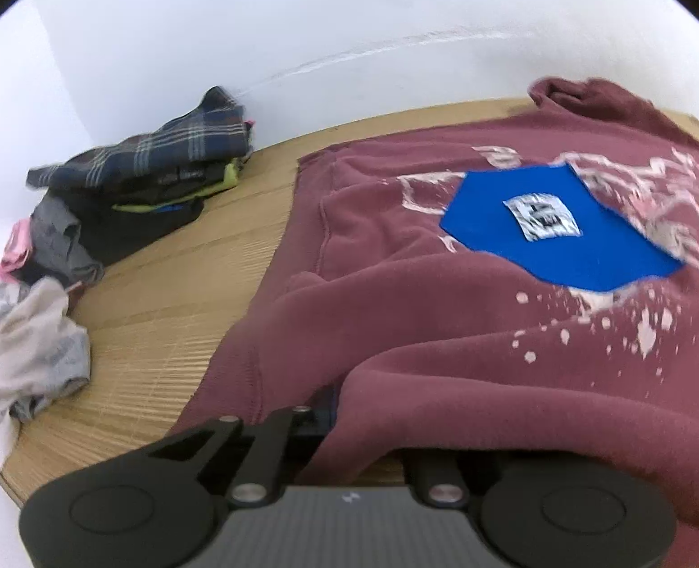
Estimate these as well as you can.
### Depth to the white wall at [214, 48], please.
I'd estimate 590 millimeters.

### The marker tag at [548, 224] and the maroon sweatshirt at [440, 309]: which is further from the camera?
It's the marker tag.

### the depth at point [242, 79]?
Maybe 654 millimeters.

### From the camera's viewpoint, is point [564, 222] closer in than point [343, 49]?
Yes.

